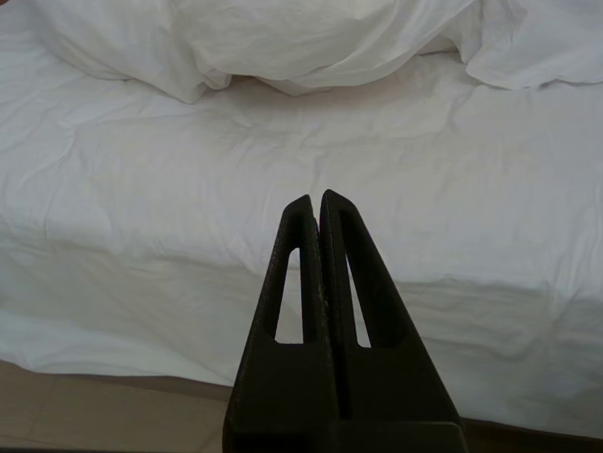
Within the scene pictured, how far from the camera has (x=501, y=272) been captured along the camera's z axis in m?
0.429

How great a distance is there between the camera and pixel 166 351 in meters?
0.579

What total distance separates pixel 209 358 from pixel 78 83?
0.409 metres

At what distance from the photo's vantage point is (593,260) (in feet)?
1.409

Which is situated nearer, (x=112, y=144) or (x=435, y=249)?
(x=435, y=249)

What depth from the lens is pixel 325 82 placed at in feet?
1.593

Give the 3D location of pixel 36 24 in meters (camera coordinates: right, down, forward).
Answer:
(-0.369, -0.281, 0.604)

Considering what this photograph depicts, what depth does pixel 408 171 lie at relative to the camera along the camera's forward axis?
0.489m

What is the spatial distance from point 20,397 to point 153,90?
693 millimetres

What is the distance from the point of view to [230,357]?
1.785ft

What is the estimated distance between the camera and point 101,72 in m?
0.584

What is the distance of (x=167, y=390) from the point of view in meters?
0.875

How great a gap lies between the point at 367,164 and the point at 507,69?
26.5 cm

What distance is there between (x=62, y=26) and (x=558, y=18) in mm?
650

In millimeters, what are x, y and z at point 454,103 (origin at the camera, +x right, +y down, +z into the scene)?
(192, -155, 579)

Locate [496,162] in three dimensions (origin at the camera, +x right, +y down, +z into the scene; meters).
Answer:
(0.211, -0.069, 0.499)

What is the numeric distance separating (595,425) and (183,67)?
24.75 inches

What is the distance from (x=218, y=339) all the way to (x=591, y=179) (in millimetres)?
444

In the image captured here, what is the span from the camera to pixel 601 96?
1.927 ft

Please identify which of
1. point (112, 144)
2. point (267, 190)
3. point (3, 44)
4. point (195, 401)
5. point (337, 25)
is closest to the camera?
point (337, 25)

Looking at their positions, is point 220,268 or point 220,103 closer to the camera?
point 220,268

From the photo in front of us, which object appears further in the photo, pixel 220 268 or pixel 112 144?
pixel 112 144

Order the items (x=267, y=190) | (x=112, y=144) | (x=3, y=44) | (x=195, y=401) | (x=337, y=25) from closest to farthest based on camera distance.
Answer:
(x=337, y=25) → (x=267, y=190) → (x=112, y=144) → (x=3, y=44) → (x=195, y=401)
